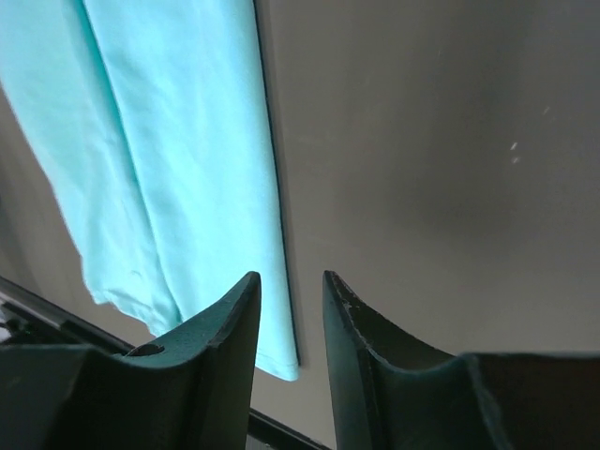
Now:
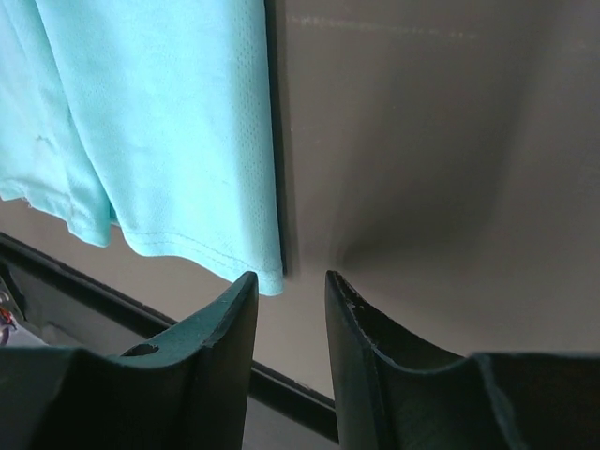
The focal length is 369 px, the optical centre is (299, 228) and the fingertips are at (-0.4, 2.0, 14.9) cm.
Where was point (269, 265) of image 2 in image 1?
[289, 361]
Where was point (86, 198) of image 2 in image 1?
[164, 311]
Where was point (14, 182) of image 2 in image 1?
[106, 292]
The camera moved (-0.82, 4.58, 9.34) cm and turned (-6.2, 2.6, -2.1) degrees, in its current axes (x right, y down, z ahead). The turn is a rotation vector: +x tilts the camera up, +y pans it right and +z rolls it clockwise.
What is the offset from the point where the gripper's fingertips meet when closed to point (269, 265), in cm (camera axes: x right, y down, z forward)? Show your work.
Match in image 1: (289, 361)
Lens distortion: small
Without the rotation = (289, 361) rotated by (6.2, -2.6, 2.1) degrees = (269, 317)
Shift in y = 317 - 265 = 52 px
Pixels from centre = 317 - 228 = 89 px
Depth = (focal length × move down - pixels from centre × move ahead) / shift = (369 × 4.58 - 89 × 9.34) / 52 = (1690.02 - 831.26) / 52 = 858.76 / 52 = 16.5 cm
Right of the camera = (x - centre x) × depth / focal length = (269 - 299) × 16.5 / 369 = -1.3 cm
Down from the camera = (y - centre y) × depth / focal length = (265 - 228) × 16.5 / 369 = 1.7 cm
Offset = (right, down, depth) - fingertips = (-1.3, 1.7, 16.5) - (-0.4, 2.0, 14.9) = (-0.9, -0.3, 1.6) cm
Is that point where the fingertips would close? maybe
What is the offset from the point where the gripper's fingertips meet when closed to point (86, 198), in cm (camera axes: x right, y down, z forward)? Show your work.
Match in image 1: (164, 311)
Lens distortion: small
Without the rotation = (164, 311) rotated by (6.2, -2.6, 2.1) degrees = (145, 266)
Shift in y = 266 - 198 = 68 px
Pixels from centre = 266 - 228 = 38 px
Depth = (focal length × move down - pixels from centre × move ahead) / shift = (369 × 4.58 - 38 × 9.34) / 68 = (1690.02 - 354.92) / 68 = 1335.1 / 68 = 19.6 cm
Right of the camera = (x - centre x) × depth / focal length = (86 - 299) × 19.6 / 369 = -11.3 cm
Down from the camera = (y - centre y) × depth / focal length = (198 - 228) × 19.6 / 369 = -1.6 cm
Offset = (right, down, depth) - fingertips = (-11.3, -1.6, 19.6) - (-0.4, 2.0, 14.9) = (-10.9, -3.6, 4.7) cm
Is that point where the fingertips would close? no
